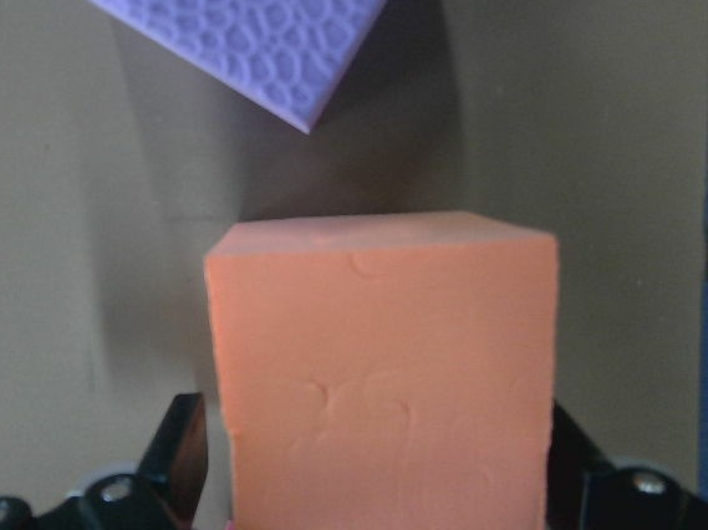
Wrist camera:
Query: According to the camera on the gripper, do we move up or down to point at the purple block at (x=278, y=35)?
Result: up
